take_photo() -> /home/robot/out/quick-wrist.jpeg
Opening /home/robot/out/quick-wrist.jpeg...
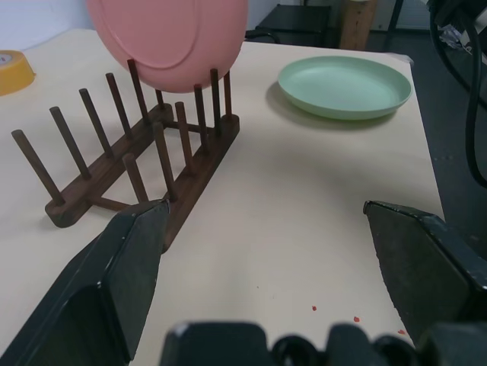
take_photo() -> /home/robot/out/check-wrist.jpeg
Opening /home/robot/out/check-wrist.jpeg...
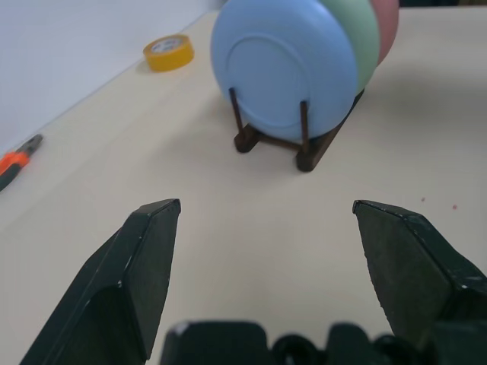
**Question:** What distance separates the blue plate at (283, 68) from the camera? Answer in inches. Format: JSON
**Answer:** {"answer_in": 11.5}

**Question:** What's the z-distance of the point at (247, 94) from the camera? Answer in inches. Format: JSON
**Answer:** {"answer_in": 13.5}

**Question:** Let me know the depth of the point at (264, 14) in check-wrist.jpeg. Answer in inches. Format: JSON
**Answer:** {"answer_in": 10.5}

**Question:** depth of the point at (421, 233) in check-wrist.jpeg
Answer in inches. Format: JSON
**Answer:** {"answer_in": 2.8}

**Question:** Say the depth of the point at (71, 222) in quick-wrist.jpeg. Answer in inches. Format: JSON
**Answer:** {"answer_in": 10.7}

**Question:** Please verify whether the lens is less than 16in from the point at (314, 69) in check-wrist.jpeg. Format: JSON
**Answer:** {"answer": true}

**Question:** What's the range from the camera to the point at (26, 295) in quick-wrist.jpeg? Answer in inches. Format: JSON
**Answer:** {"answer_in": 8.8}

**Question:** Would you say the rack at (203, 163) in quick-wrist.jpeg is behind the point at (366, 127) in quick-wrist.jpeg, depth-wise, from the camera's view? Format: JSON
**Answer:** {"answer": false}

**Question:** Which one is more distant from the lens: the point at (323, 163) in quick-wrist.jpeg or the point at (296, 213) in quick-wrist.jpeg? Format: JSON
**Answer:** {"answer": "point at (323, 163) in quick-wrist.jpeg"}

